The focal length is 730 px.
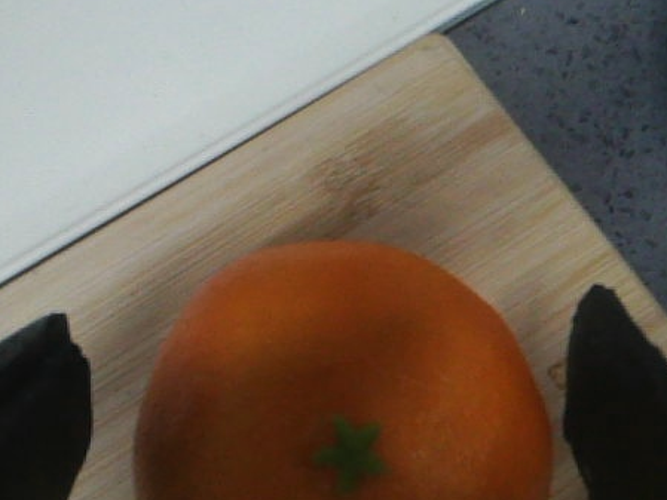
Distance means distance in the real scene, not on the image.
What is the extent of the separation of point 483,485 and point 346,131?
4.07 inches

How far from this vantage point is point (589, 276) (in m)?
0.172

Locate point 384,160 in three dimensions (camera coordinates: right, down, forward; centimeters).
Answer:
(1.3, -2.3, 18.4)

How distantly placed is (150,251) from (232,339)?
7.1 cm

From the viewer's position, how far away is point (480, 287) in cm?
17.4

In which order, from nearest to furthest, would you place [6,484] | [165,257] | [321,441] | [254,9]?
[6,484]
[321,441]
[165,257]
[254,9]

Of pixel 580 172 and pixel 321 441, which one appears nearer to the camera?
pixel 321 441

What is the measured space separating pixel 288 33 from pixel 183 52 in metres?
0.031

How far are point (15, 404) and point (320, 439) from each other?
1.66 inches

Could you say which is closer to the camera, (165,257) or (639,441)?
(639,441)

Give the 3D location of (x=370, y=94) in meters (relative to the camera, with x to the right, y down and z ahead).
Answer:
(0.010, -0.041, 0.187)

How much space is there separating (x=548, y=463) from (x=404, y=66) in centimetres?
10.8

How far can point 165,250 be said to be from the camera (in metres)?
0.181

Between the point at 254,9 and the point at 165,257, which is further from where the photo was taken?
the point at 254,9

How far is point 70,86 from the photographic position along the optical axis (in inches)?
8.14

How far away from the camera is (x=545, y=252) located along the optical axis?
17.5 centimetres

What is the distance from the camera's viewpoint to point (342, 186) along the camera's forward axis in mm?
183

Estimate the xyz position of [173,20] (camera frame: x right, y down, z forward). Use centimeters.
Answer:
(-4.6, -6.7, 20.9)

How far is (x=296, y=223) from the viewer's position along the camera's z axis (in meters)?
0.181

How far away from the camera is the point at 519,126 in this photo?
7.58 inches

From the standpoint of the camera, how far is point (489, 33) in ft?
0.653

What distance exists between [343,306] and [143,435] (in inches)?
1.57

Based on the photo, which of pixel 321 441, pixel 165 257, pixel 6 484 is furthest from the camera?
pixel 165 257
